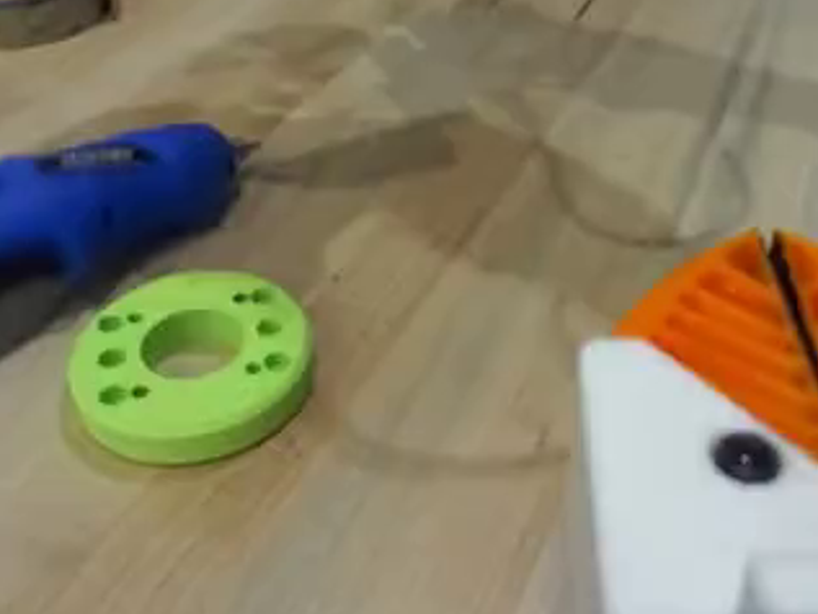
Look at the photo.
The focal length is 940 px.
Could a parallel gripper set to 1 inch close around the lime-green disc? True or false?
false
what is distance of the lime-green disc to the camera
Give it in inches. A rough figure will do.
13 inches
